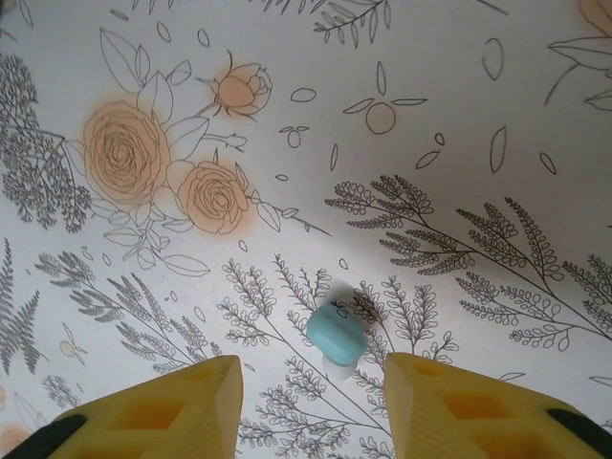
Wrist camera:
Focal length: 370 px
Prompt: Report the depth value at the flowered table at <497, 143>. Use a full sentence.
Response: In this image, the depth of the flowered table at <497, 143> is roughly 0.106 m.

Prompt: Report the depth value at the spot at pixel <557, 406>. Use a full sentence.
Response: In this image, the depth of the spot at pixel <557, 406> is roughly 0.064 m.

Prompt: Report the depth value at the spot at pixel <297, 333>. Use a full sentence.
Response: In this image, the depth of the spot at pixel <297, 333> is roughly 0.140 m.

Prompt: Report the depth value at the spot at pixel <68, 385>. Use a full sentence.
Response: In this image, the depth of the spot at pixel <68, 385> is roughly 0.186 m.

